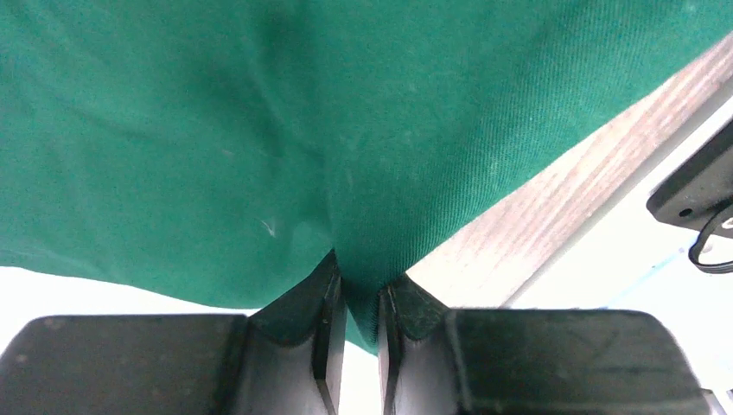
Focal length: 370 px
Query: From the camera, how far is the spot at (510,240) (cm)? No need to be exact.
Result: ~22 centimeters.
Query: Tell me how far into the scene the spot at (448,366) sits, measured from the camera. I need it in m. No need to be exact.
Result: ~0.04 meters.
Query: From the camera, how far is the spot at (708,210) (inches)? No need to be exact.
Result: ~7 inches.
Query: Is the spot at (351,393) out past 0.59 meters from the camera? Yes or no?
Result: No.
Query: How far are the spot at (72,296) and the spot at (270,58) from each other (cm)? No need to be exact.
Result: ~25 centimeters.
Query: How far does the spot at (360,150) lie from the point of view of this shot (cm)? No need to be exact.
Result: ~16 centimeters.
